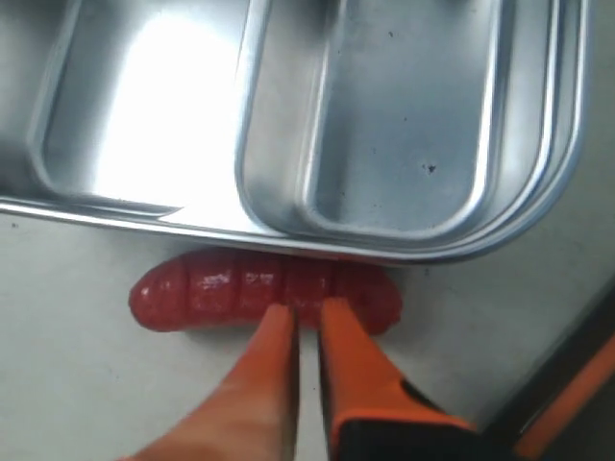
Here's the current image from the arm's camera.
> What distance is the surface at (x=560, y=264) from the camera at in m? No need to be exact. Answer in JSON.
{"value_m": 0.16}
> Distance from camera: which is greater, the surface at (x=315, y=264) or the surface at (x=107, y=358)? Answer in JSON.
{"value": "surface at (x=107, y=358)"}
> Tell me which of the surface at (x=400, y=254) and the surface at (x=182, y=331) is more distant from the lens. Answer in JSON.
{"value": "surface at (x=182, y=331)"}
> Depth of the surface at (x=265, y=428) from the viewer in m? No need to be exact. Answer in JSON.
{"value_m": 0.07}
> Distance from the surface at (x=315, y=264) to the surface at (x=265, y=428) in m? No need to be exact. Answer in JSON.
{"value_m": 0.09}
